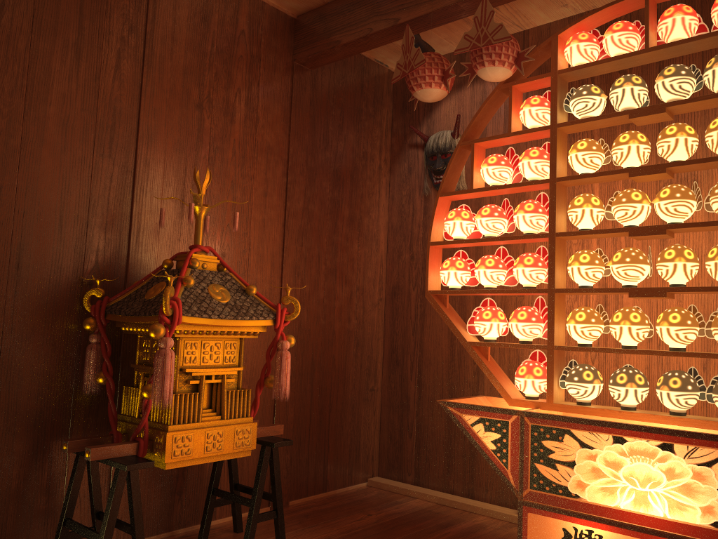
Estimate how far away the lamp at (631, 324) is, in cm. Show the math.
Endpoints: (617, 310), (641, 341)
Physical size ≈ 14.6 cm
Size in pixels = √((641 - 617)² + (341 - 310)²) = 39 px
Focal length ≈ 620 px
Distance = focal length · physical size / size in pixels = 620 · 14.6 / 39 = 232.1 cm
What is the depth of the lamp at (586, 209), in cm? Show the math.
Endpoints: (567, 211), (605, 211)
Physical size ≈ 14.6 cm
Size in pixels = 605 - 567 = 38 px
Distance = focal length · physical size / size in pixels = 620 · 14.6 / 38 = 238.2 cm
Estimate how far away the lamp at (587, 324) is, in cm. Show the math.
Endpoints: (584, 306), (584, 346)
Physical size ≈ 15.5 cm
Size in pixels = 346 - 306 = 40 px
Distance = focal length · physical size / size in pixels = 620 · 15.5 / 40 = 240.2 cm
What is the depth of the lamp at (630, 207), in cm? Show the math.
Endpoints: (610, 207), (651, 207)
Physical size ≈ 15.5 cm
Size in pixels = 651 - 610 = 41 px
Distance = focal length · physical size / size in pixels = 620 · 15.5 / 41 = 234.4 cm
